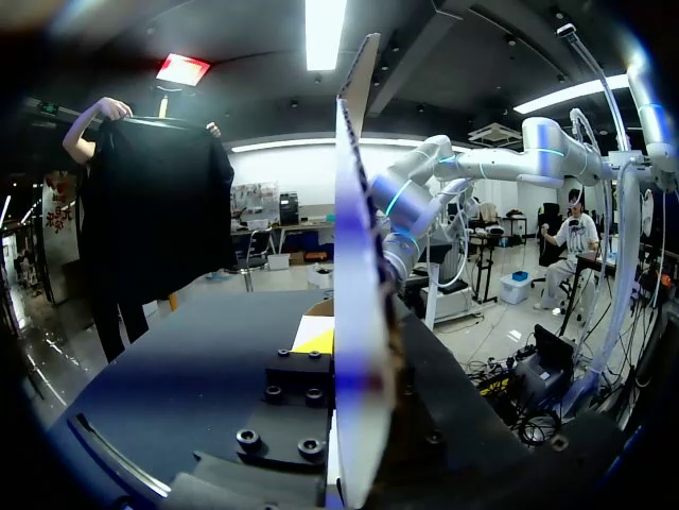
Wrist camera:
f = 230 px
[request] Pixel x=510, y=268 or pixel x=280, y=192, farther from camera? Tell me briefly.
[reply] Pixel x=280, y=192.
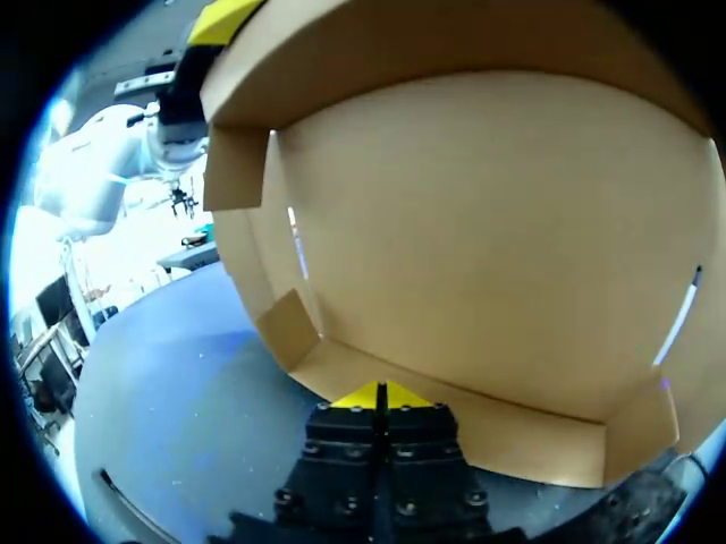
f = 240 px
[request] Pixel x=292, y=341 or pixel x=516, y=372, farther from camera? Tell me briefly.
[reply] Pixel x=292, y=341.
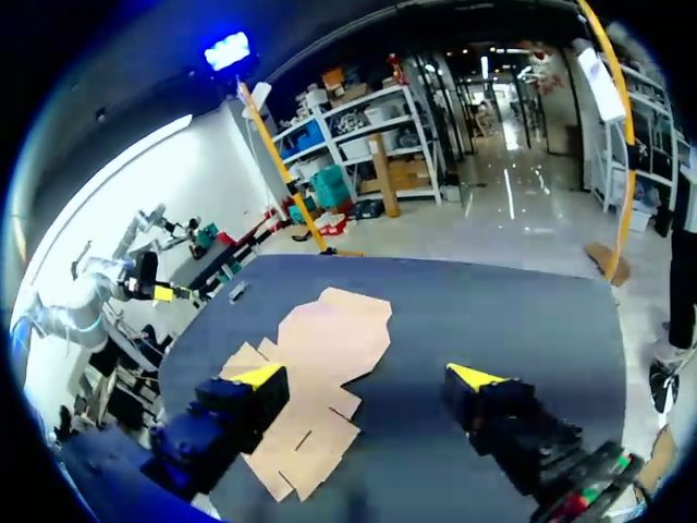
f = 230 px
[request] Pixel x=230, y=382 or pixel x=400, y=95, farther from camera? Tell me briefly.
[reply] Pixel x=400, y=95.
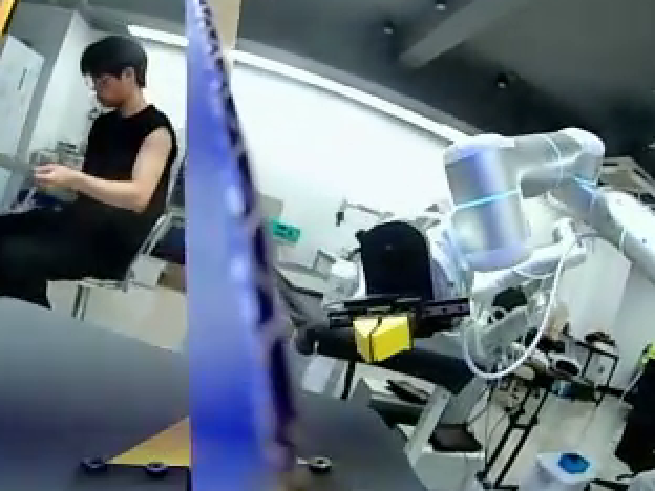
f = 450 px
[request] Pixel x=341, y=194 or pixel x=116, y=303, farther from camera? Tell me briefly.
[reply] Pixel x=341, y=194.
